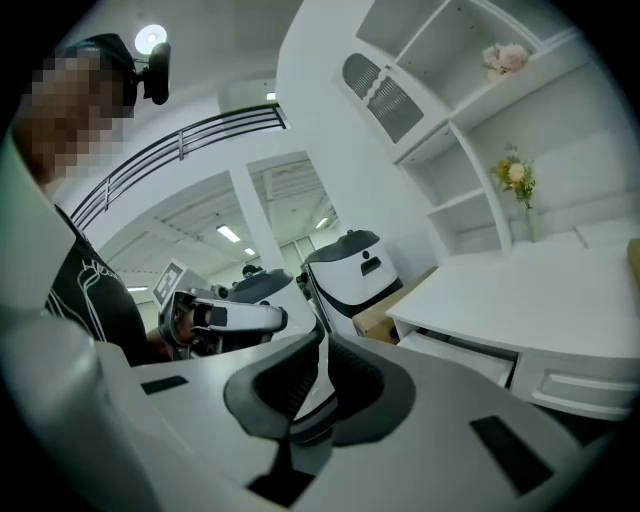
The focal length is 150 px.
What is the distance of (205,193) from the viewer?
5.471 ft

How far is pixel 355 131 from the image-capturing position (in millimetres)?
1017

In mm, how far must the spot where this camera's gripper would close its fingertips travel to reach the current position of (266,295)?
719

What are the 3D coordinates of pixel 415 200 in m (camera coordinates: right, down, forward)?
(0.431, -0.258, 0.605)

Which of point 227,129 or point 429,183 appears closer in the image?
point 429,183

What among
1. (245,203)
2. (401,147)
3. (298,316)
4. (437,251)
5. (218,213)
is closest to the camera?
(401,147)

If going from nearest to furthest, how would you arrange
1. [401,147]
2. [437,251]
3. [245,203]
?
[401,147]
[437,251]
[245,203]

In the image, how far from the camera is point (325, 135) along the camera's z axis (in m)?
1.375

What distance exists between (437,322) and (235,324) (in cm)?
44.3

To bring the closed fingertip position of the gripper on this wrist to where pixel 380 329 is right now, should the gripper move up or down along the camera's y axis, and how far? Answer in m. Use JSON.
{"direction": "down", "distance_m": 0.267}

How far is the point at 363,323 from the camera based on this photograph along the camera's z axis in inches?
25.31

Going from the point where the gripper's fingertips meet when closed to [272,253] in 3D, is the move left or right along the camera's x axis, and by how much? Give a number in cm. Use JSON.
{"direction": "left", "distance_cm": 51.1}

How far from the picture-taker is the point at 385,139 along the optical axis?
56.8 cm

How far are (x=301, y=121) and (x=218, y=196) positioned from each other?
1755 mm

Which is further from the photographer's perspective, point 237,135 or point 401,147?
point 237,135

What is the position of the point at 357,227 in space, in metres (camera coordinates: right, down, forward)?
(0.380, -0.308, 1.558)

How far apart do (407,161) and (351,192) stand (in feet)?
2.903

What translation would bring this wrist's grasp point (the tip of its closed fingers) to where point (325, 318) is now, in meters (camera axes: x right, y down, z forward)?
(0.036, 0.408, 0.969)

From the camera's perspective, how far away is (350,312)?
90.6 centimetres

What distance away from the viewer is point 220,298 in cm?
18.7

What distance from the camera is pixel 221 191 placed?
2.093m

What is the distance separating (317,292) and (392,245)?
2.394 ft

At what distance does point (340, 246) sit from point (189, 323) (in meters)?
0.876

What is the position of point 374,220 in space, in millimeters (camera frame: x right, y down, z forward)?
(471, -321, 1284)

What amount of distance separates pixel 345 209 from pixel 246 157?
1394mm

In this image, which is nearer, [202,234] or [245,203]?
[245,203]

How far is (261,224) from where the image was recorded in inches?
61.17
